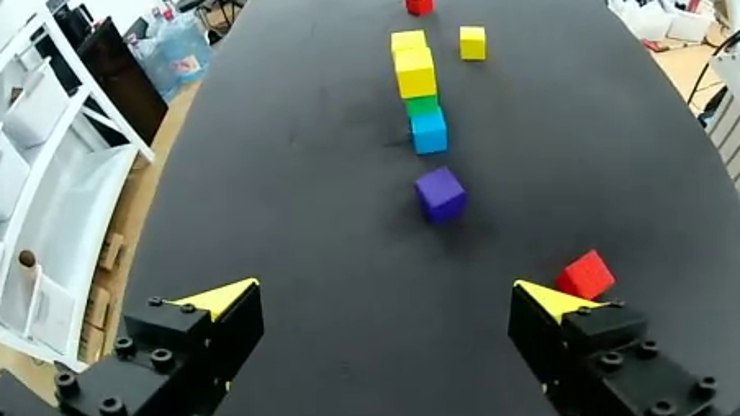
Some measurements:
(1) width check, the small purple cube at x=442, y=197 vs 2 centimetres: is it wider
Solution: Yep
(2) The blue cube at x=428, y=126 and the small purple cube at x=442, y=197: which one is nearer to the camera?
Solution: The small purple cube
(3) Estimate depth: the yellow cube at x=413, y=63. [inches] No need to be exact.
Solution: 11 inches
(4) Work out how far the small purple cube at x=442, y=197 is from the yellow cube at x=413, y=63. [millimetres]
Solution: 112 millimetres
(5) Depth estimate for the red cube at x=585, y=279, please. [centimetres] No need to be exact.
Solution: 20 centimetres
